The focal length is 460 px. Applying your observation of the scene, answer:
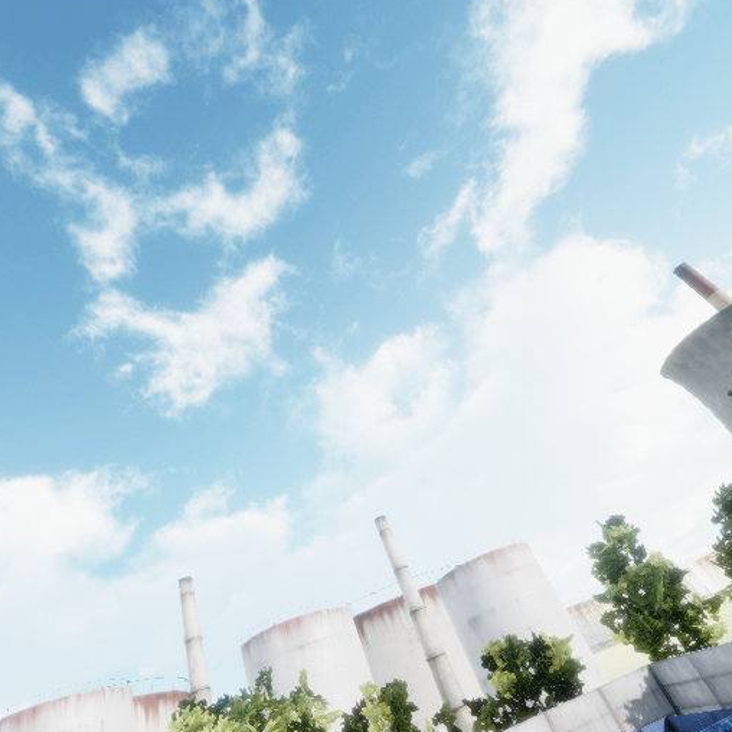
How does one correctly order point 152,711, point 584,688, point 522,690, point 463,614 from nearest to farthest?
1. point 522,690
2. point 584,688
3. point 463,614
4. point 152,711

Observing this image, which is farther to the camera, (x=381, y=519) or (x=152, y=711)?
(x=152, y=711)

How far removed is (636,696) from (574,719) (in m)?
3.29

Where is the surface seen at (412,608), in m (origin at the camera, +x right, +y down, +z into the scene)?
(5.04, 27.37, 49.88)

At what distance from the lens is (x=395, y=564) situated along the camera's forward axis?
53.1 m

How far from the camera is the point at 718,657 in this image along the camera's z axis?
18247 millimetres

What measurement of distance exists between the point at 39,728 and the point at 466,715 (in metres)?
39.6

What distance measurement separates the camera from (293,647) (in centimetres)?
4493

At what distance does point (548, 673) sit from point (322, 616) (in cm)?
3077

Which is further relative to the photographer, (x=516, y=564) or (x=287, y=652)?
(x=516, y=564)

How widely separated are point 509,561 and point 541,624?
7094mm

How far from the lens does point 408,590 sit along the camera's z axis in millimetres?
51057

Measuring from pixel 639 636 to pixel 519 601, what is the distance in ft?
101

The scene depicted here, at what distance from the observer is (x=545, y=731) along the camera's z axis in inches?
755

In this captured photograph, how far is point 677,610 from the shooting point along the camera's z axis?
24.5 meters

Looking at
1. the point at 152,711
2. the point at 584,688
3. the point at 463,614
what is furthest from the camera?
the point at 152,711

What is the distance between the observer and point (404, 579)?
2040 inches

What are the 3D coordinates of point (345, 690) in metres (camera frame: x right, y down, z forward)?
(-2.17, 32.42, 43.37)

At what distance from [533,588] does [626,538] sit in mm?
32417

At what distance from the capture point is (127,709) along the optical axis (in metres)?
43.3

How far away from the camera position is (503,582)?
52633 millimetres

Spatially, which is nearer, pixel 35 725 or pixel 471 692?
pixel 35 725

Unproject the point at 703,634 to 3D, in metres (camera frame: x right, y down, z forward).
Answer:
(16.24, 13.21, 22.57)
